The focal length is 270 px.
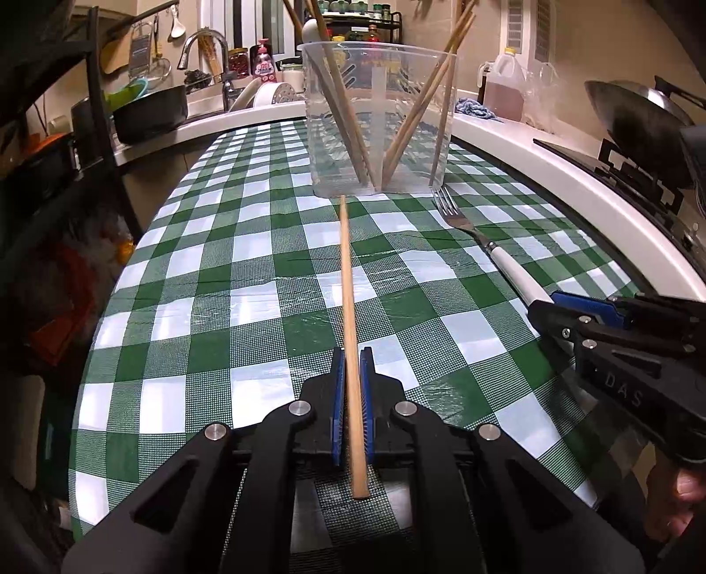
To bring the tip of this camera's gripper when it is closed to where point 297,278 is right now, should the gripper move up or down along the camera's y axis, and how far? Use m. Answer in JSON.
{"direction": "up", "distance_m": 0.040}

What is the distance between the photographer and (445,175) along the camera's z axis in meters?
0.31

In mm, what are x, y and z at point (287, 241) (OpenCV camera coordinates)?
(-51, -35, 203)

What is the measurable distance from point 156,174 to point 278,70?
721 millimetres

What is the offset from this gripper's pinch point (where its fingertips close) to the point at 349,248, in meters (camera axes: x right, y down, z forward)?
(-0.003, -0.062, 0.062)

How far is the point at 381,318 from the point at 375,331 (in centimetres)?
1.0

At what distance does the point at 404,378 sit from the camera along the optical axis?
123 millimetres

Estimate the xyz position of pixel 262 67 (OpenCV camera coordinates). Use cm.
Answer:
(-37.3, -89.3, 78.9)

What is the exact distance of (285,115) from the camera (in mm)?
573

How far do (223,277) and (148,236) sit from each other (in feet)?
0.46

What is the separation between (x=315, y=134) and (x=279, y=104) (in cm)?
53.8

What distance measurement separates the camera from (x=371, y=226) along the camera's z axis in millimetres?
217

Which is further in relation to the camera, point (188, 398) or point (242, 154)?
point (242, 154)

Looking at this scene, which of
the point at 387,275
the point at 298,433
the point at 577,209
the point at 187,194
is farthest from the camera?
the point at 187,194

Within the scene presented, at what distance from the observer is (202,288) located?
166 mm

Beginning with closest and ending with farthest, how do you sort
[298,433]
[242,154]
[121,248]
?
[298,433]
[242,154]
[121,248]

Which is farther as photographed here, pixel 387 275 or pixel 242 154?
pixel 242 154

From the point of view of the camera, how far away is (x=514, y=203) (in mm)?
267

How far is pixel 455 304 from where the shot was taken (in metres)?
0.16

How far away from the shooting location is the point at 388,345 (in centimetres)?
13.8

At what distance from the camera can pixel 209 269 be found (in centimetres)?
18.0

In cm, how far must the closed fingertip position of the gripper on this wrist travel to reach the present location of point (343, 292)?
3.9

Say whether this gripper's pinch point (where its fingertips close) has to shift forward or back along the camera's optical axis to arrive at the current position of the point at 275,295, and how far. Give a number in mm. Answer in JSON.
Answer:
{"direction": "forward", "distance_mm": 32}

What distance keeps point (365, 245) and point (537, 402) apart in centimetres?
15.5

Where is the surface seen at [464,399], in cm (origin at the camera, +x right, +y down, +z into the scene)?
(5.2, 5.3, 11.3)

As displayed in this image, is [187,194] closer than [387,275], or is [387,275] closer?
[387,275]

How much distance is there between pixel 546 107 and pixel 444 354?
90.0 cm
